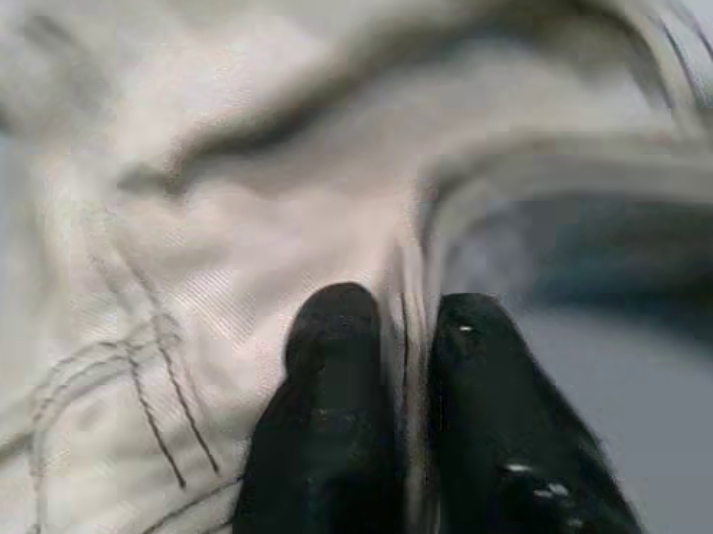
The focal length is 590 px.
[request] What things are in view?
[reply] A cream garment with dark stitching, two black gripper fingers, and a pale grey surface with a dark blurry area behind.
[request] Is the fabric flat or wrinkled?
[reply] The fabric is wrinkled, with loose folds in it.
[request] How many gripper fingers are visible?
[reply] Two gripper fingers are visible.
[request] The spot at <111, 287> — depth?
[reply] 11.5cm.
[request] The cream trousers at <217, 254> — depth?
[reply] 11.5cm.
